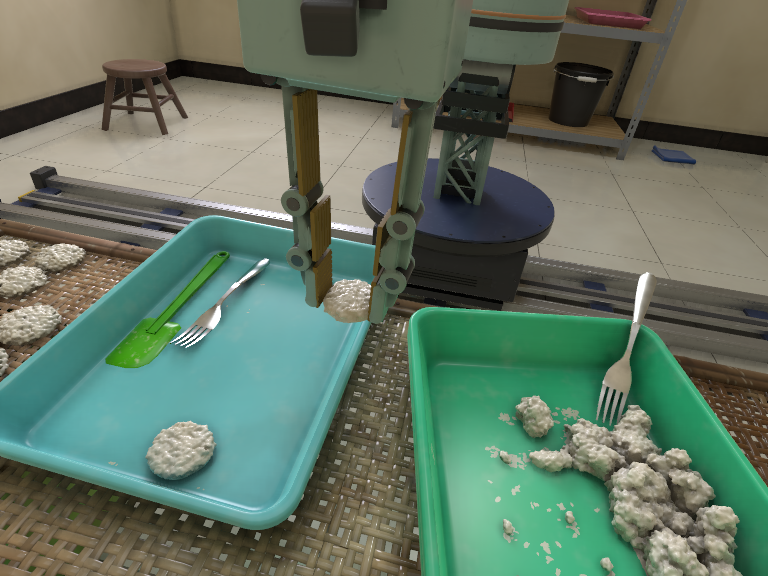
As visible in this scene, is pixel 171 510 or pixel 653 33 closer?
pixel 171 510

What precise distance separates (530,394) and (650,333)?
14.1cm

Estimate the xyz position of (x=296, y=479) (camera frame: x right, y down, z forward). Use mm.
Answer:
(-64, 141, 338)

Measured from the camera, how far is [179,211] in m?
1.498

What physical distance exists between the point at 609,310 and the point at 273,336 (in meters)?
1.038

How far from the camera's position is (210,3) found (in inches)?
107.16

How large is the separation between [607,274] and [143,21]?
9.105 ft

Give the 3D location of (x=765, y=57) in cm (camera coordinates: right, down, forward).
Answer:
(194.8, -117.7, 234.3)

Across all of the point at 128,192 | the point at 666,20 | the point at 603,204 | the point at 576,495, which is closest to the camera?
the point at 576,495

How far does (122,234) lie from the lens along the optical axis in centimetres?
131.8

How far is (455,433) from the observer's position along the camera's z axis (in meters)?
0.420

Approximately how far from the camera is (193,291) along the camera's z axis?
551 millimetres

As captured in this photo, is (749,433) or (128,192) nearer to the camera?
(749,433)

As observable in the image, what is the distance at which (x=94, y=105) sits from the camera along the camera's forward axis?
234.1 centimetres

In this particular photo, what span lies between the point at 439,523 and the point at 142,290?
0.404 metres

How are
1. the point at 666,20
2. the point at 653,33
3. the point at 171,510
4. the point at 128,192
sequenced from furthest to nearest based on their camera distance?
1. the point at 666,20
2. the point at 653,33
3. the point at 128,192
4. the point at 171,510

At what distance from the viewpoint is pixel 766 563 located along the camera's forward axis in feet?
1.047

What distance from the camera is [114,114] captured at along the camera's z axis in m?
2.265

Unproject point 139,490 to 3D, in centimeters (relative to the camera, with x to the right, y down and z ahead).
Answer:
(-17.2, 14.3, 32.4)

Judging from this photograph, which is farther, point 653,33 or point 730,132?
point 730,132

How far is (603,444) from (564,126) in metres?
2.319

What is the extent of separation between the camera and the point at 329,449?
411mm

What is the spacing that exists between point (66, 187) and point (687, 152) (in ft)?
9.621
